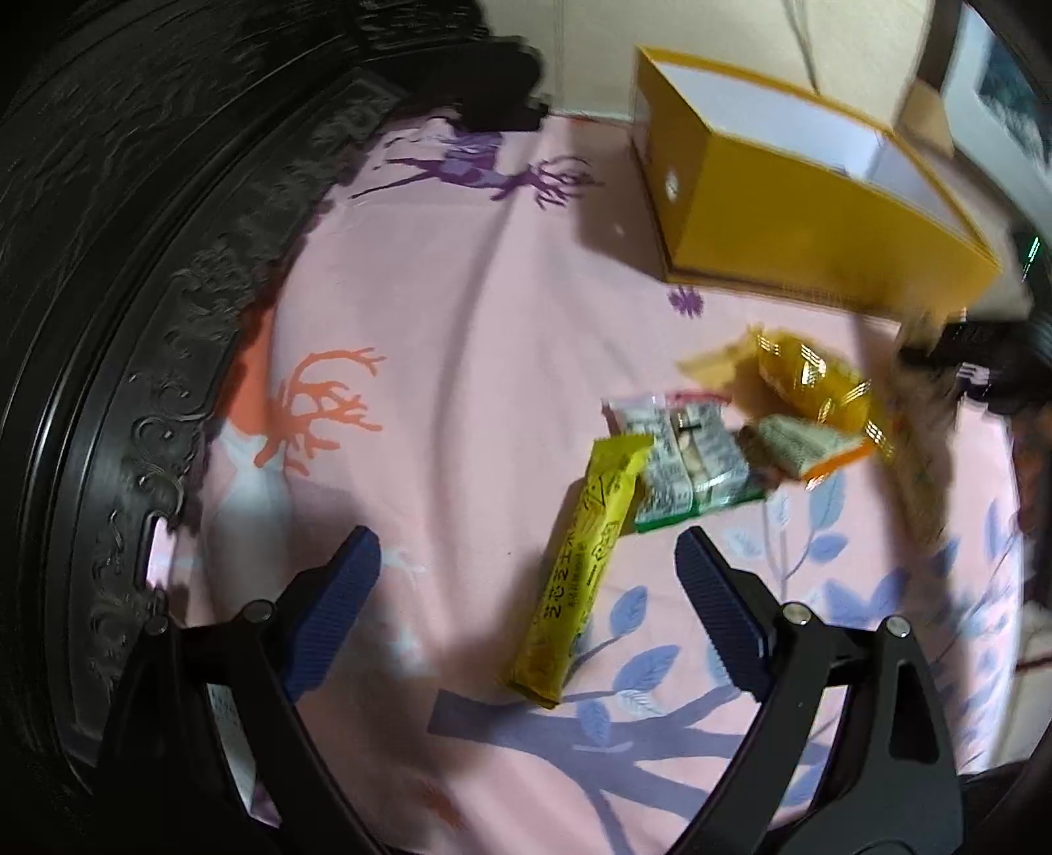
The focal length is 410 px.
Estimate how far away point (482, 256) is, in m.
0.276
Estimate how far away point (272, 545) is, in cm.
19.1
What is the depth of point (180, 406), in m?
0.155
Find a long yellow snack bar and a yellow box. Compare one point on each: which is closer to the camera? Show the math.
Long yellow snack bar: pixel (619, 458), depth ~ 19.1 cm
Yellow box: pixel (776, 188), depth ~ 16.9 cm
Depths: 16.9 < 19.1
Answer: yellow box
